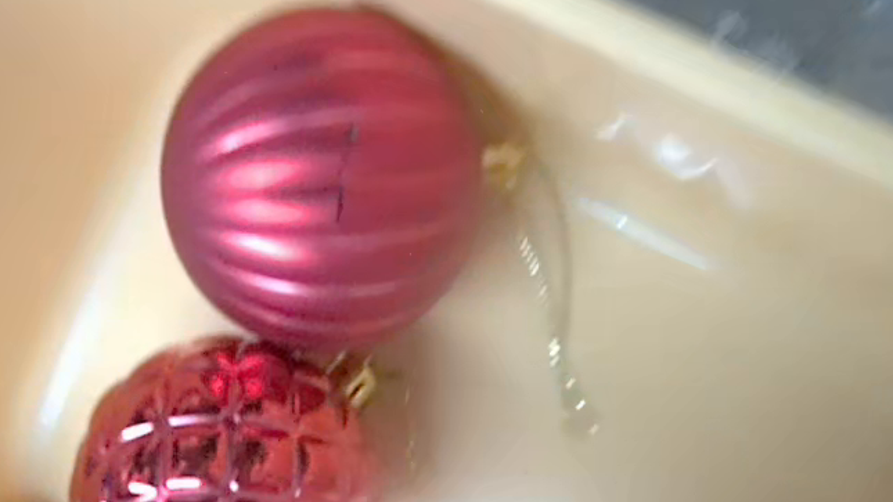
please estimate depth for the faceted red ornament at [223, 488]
Somewhere near 5.9 inches.
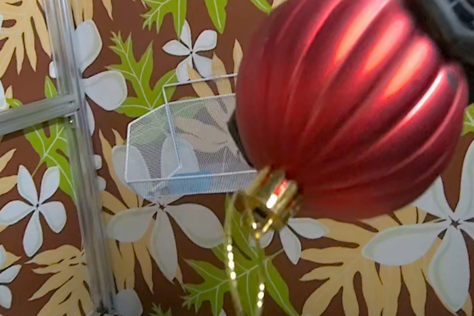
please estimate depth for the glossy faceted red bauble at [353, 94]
Somewhere near 3.6 inches.
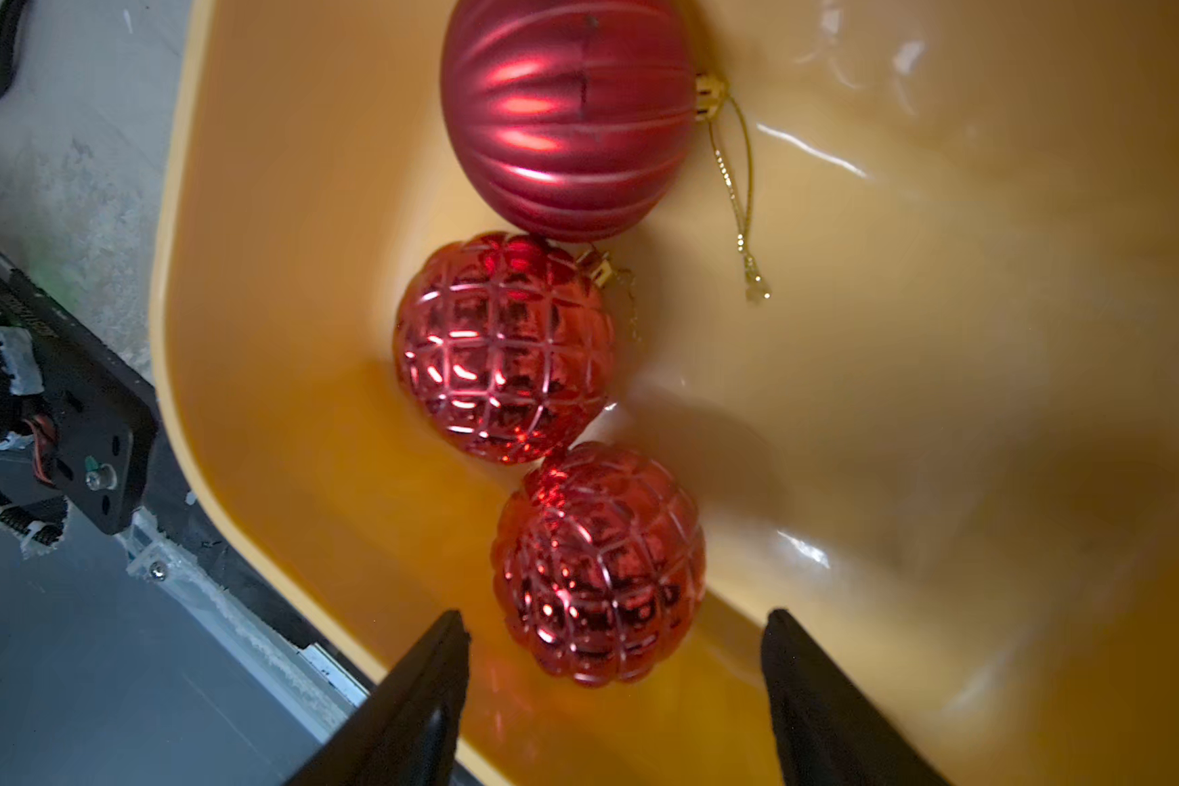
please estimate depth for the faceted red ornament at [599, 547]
Somewhere near 3.9 inches.
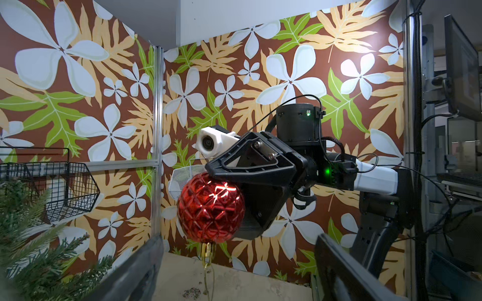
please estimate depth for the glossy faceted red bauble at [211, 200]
Somewhere near 4.9 inches.
